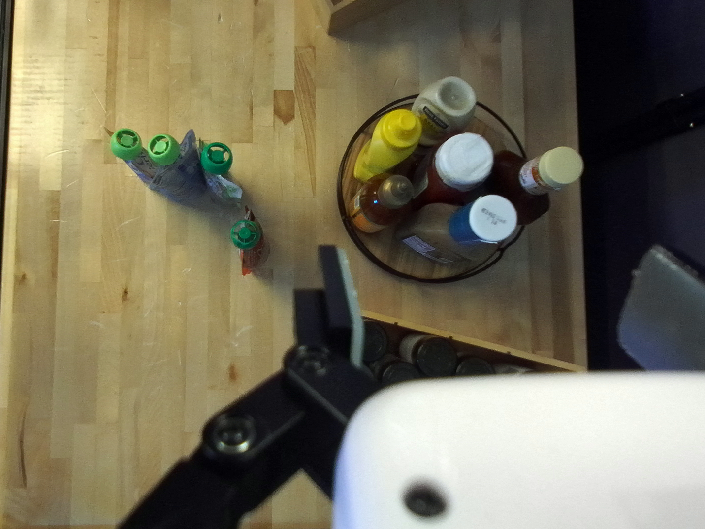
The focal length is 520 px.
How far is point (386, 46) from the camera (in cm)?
70.5
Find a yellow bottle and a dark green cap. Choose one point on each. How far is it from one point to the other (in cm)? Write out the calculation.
Yellow bottle: pixel (390, 147), depth ≈ 53.7 cm
Dark green cap: pixel (216, 152), depth ≈ 53.0 cm
Offset in the image plane ≈ 18.0 cm
Depth offset = 53.7 - 53.0 = 0.7 cm
Distance = √(offset in the image plane² + depth offset²) = √(18.0² + 0.7²) = 18.0 cm
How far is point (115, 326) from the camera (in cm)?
67.2
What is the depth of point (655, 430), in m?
0.078
